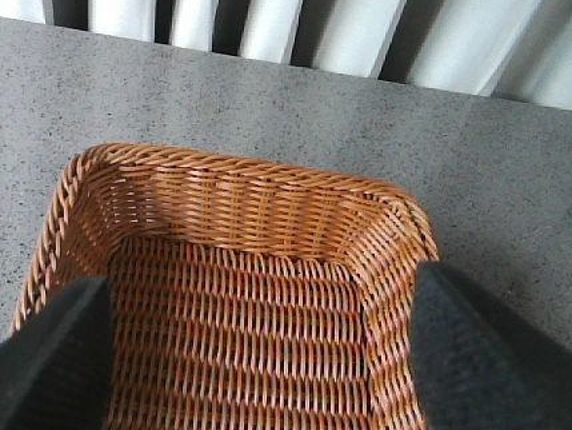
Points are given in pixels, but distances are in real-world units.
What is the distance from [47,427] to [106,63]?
547mm

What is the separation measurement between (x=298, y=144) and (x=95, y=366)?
480mm

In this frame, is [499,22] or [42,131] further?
[499,22]

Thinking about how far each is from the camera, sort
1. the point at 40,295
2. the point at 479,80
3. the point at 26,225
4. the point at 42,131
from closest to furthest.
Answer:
the point at 40,295 < the point at 26,225 < the point at 42,131 < the point at 479,80

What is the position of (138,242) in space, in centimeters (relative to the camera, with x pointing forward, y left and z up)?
(45.5, 10.2, -1.9)

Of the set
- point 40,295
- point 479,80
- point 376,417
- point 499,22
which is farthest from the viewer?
point 479,80

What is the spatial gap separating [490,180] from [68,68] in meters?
0.39

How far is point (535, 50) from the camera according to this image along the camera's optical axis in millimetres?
687

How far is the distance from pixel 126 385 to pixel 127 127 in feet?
0.76

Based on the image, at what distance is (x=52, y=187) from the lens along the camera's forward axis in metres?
0.48

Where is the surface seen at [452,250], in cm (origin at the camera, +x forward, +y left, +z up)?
(53.1, -13.3, -2.8)

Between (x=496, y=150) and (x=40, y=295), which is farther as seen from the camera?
(x=496, y=150)

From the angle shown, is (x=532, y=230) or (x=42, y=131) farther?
(x=532, y=230)

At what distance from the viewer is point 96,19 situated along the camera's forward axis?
61.5 centimetres

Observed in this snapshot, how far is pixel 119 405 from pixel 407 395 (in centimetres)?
16.4

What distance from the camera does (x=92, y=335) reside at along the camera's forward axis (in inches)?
4.03

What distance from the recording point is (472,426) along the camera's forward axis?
3.66 inches

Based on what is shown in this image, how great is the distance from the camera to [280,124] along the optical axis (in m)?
0.59

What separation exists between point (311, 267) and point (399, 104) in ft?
0.81

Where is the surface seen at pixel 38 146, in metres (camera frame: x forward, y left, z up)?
(0.506, 0.193, 0.053)

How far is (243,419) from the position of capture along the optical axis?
39.2 centimetres

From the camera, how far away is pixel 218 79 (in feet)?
2.00

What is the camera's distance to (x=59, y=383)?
0.09 metres
